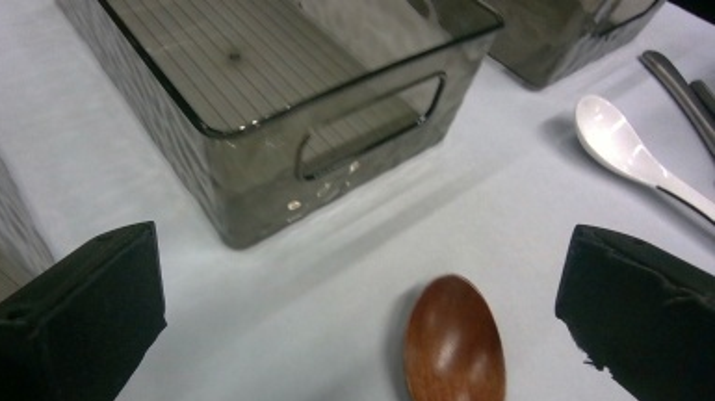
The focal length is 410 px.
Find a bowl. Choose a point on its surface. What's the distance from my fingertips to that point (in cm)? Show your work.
Where the fingertips would meet: pixel (355, 250), depth ≈ 11.4 cm
Bowl: pixel (455, 359), depth ≈ 16.2 cm
Forward = object depth − fingertip depth = 16.2 − 11.4 = 4.8 cm
Right of the fingertips ≈ 4.4 cm
Down from the fingertips ≈ 4.7 cm
Total distance = √(forward² + right² + down²) = √(4.8² + 4.4² + 4.7²) = 8.0 cm
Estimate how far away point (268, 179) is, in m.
0.160
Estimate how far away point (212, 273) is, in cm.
18.5
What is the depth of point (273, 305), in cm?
18.0
